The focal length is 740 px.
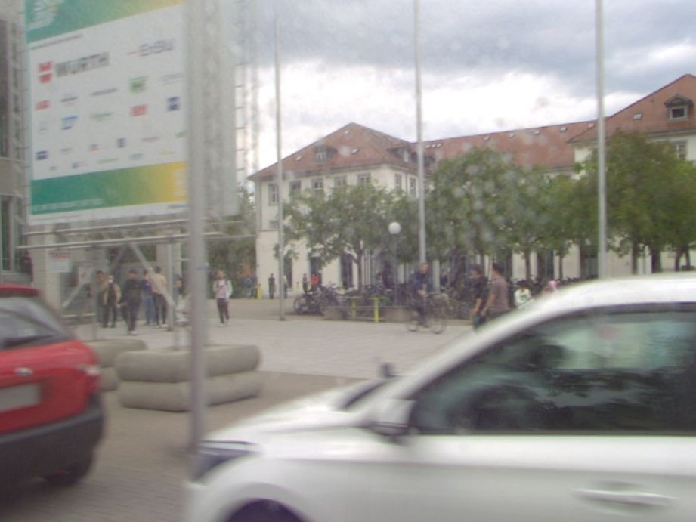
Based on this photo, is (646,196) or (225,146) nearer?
(225,146)

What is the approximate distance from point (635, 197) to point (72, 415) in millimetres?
21181

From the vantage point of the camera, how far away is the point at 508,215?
99.0 feet

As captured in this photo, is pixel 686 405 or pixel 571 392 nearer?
pixel 686 405

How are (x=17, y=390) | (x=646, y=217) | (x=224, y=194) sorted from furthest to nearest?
(x=646, y=217), (x=224, y=194), (x=17, y=390)

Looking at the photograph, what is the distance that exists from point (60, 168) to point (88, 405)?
17.9 feet

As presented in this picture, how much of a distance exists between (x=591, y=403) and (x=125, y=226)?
6.83 m

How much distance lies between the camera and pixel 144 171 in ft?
29.3

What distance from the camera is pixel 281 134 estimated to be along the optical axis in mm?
25866

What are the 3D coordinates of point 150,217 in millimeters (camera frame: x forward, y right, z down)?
(9789, -2593, -539)

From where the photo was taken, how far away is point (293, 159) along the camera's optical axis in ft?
241

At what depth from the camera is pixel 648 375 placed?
3.58m

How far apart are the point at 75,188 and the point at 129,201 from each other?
3.20 ft

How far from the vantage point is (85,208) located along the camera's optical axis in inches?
372

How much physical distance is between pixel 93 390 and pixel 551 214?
24.5 meters

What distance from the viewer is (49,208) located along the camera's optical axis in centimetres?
979

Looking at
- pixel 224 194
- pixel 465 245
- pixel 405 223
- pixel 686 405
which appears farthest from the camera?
pixel 465 245

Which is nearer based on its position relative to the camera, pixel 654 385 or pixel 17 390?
pixel 654 385

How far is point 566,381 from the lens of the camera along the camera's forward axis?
12.2ft

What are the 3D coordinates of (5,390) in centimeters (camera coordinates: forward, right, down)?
(452, -209, 76)

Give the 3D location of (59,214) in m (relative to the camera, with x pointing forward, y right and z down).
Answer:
(9.72, -3.76, -0.59)

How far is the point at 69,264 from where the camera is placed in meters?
9.66

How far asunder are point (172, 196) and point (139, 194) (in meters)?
0.54
